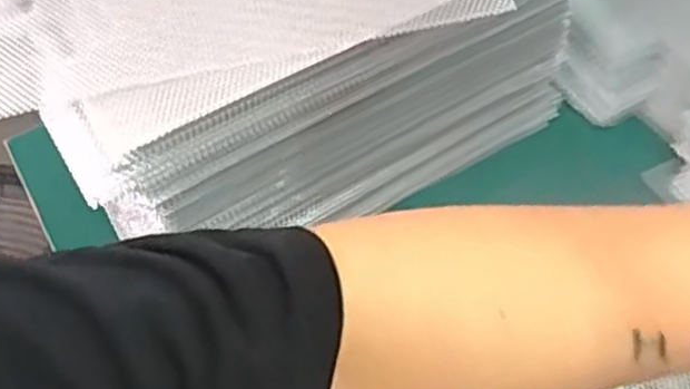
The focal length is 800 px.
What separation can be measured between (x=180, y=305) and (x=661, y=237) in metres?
0.179

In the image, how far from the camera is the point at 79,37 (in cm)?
48.3

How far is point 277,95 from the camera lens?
0.463 m

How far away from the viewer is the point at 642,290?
0.306 meters

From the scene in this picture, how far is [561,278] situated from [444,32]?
0.232 m

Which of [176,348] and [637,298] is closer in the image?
[176,348]

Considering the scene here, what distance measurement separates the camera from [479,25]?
51.9 cm

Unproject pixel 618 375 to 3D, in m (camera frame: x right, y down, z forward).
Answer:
(0.101, 0.067, 0.312)

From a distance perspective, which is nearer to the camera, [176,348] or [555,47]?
[176,348]

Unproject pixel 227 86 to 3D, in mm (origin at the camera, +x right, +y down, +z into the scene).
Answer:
(-66, -61, 444)

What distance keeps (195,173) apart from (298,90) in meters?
0.078

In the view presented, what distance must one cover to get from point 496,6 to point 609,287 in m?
0.240

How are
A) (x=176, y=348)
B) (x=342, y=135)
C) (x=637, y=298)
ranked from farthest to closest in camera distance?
(x=342, y=135) → (x=637, y=298) → (x=176, y=348)

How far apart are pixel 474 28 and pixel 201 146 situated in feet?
0.635

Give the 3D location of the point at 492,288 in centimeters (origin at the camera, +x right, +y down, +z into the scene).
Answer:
(5.4, 3.5, 30.7)

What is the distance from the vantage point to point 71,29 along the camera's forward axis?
488 mm

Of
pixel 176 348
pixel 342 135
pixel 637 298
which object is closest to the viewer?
pixel 176 348

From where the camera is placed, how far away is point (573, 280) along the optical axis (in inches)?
12.03

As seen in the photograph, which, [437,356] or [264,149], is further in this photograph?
[264,149]

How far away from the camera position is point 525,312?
0.309 meters

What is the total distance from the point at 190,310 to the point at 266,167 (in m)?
0.249

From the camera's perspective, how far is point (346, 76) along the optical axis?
0.483 meters

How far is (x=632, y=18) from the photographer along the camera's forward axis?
636 mm
